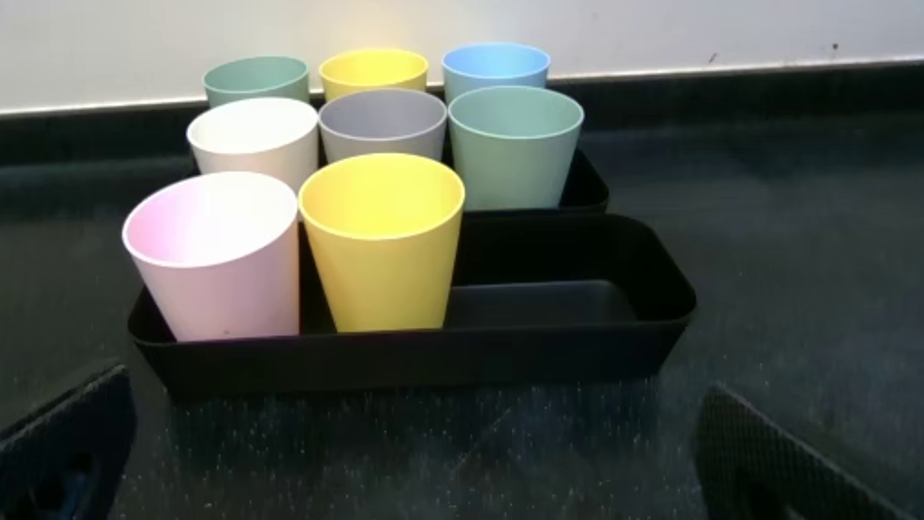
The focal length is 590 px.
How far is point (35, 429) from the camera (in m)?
0.074
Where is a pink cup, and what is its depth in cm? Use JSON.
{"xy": [210, 230], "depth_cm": 29.1}
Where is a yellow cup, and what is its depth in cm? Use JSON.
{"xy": [381, 199], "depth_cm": 30.7}
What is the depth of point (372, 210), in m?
0.309
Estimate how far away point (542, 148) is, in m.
0.317
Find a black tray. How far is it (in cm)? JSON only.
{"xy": [571, 303], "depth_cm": 33.4}
